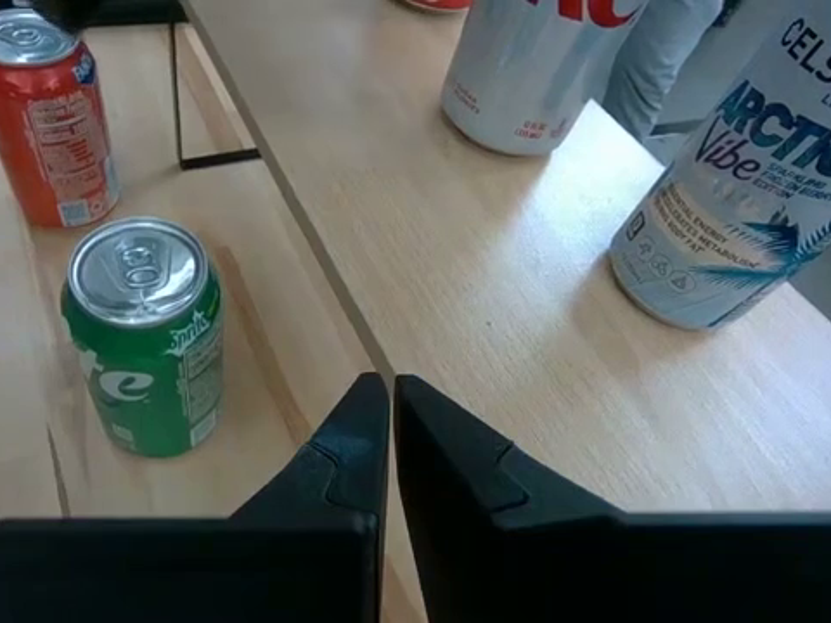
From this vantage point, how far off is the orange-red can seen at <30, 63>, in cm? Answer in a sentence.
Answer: The camera sees the orange-red can seen at <30, 63> at a depth of 28.7 cm.
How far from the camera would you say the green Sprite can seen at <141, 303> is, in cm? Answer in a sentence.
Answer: The green Sprite can seen at <141, 303> sits 21.0 cm from the camera.
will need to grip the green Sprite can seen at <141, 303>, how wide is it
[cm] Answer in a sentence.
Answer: The real-world width of the green Sprite can seen at <141, 303> is close to 5.8 cm.
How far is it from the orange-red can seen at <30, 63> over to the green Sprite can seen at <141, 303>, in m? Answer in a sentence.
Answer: Measured point to point, the orange-red can seen at <30, 63> and the green Sprite can seen at <141, 303> are 0.170 m apart.
